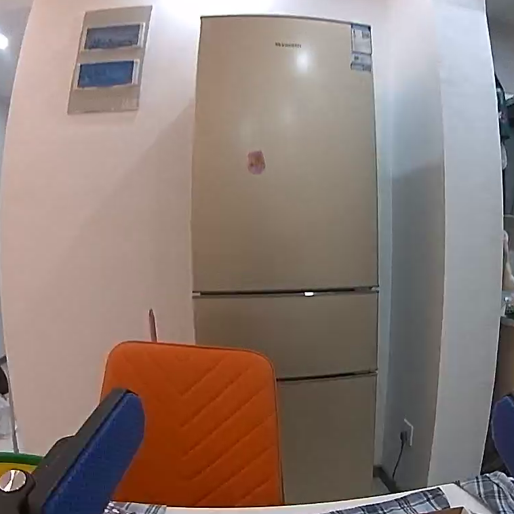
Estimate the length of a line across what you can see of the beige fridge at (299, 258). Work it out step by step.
True span ≈ 50.1 cm
Edges: (193, 260), (377, 258)
Span in the image = √((377 − 193)² + (260 − 258)²) = 184 px
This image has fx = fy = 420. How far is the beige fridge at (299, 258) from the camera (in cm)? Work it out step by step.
Distance from the camera = focal length × true span ÷ span in the image = 420 × 50.1 ÷ 184 = 114.4 cm
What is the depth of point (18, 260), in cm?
139.9
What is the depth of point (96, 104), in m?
1.423
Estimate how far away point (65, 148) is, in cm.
141.3
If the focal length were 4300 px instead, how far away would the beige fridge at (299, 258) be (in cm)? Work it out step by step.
Distance from the camera = focal length × true span ÷ span in the image = 4300 × 50.1 ÷ 184 = 1170.8 cm
